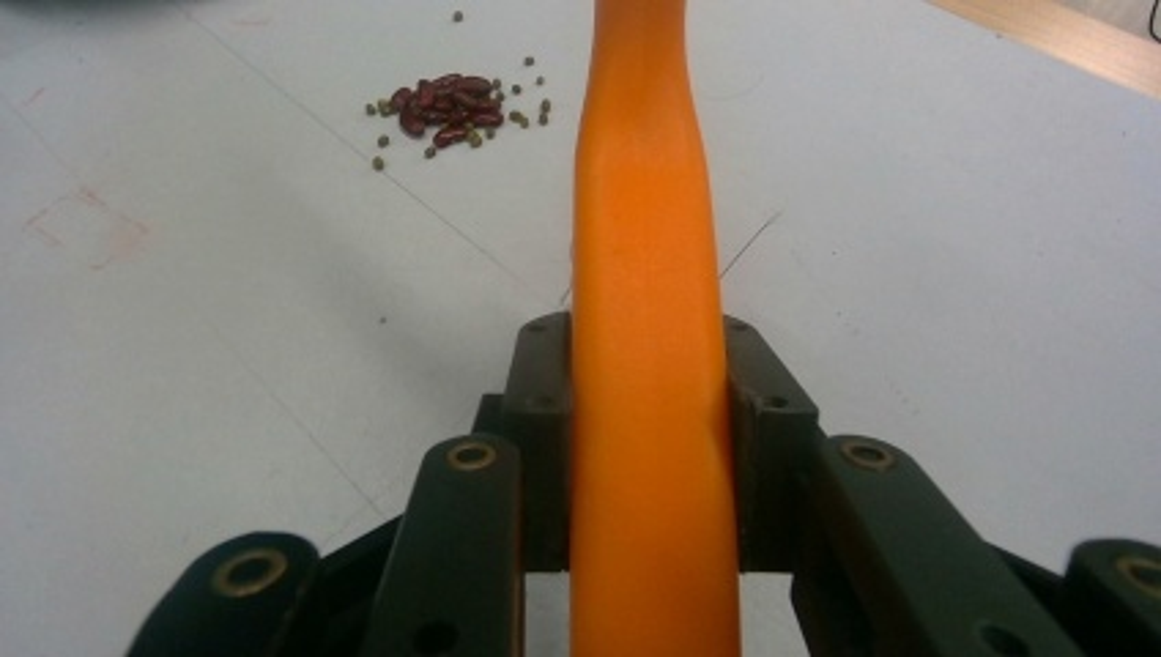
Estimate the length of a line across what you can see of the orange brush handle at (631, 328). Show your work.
True size ≈ 2.3 cm
Edge pixels: (570, 330), (721, 327)
Size in the image = sqrt((721 - 570)^2 + (330 - 327)^2) = 151 px
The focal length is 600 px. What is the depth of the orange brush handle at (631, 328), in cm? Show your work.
Distance from the camera = focal length * true size / size in the image = 600 * 2.3 / 151 = 9.1 cm
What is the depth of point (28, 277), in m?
0.222
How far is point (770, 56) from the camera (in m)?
0.308
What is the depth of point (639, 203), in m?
0.101
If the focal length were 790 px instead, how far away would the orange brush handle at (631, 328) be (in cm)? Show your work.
Distance from the camera = focal length * true size / size in the image = 790 * 2.3 / 151 = 12.0 cm
